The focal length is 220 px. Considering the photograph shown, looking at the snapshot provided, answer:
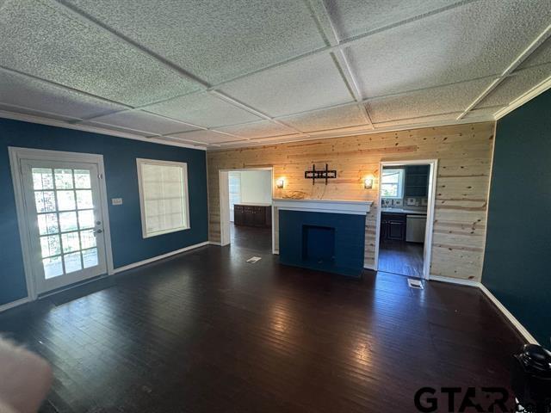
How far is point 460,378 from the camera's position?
192 cm

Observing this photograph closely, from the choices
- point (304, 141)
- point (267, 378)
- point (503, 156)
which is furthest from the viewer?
point (304, 141)

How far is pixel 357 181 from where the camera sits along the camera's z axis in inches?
170

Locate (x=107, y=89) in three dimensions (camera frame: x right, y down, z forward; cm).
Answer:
(-161, -112, 211)

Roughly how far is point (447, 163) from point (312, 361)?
3608mm

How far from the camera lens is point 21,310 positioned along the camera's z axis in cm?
298

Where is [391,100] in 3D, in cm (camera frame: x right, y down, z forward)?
(131, -120, 250)

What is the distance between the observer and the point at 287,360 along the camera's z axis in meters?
2.12

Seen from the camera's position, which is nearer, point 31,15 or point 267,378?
point 31,15

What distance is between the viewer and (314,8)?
1.17 meters

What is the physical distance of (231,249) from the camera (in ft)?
19.1

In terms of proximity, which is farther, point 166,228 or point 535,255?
point 166,228

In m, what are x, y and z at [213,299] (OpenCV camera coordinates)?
(-0.92, 1.38, 3.27)

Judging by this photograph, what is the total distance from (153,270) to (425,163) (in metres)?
5.38

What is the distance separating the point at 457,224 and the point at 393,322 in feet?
6.88

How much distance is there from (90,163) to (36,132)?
746mm

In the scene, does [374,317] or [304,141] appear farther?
[304,141]

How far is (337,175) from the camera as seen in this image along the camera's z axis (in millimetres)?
4488

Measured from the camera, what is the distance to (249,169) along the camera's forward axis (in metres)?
5.50

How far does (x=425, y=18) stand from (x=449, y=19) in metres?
0.14

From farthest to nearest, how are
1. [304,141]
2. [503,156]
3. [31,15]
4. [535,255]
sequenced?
[304,141] → [503,156] → [535,255] → [31,15]

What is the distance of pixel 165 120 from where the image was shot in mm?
3205

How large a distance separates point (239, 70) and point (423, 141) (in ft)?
11.2
